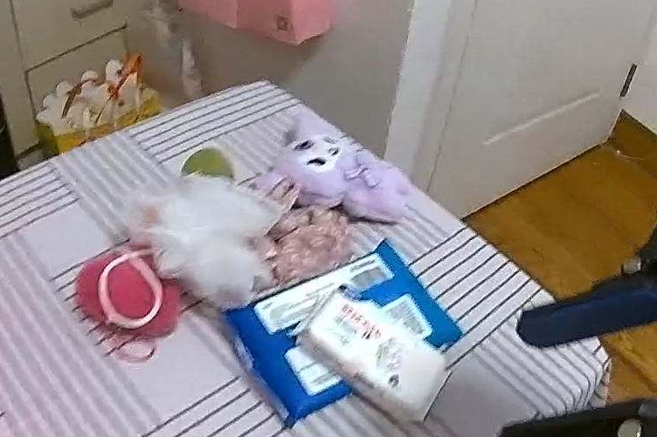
### Suppose the pink round pouch gets nudged to the right in the picture; would it end up more centred?
yes

### Turning the photo upside down by flipping it top to bottom, on which side would the fluffy white plush at (204, 235) appear, right or left?
left

### Looking through the camera, which side of the purple plush at (334, 170) does the fluffy white plush at (204, 235) sit on, right or left?
left

### For a viewer looking at a mirror reflection of this photo, which item sits on the right-hand side, the blue packet at (272, 361) or the pink round pouch?
the pink round pouch

